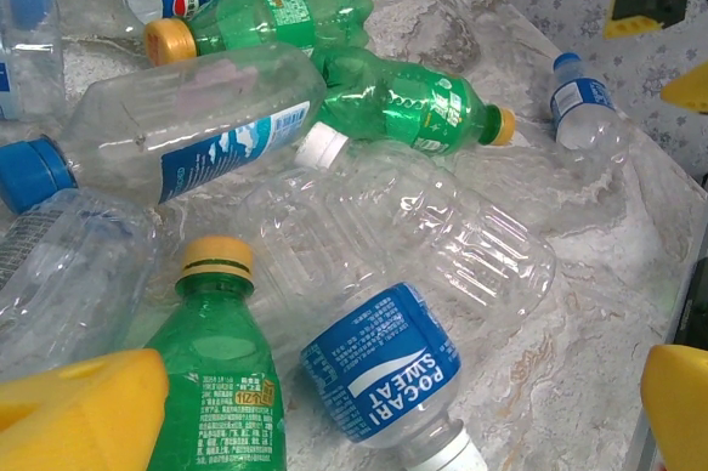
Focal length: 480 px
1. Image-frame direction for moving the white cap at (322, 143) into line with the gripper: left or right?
Right.
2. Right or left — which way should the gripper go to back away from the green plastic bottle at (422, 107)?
Left.
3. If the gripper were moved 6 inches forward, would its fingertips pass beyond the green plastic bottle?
No.
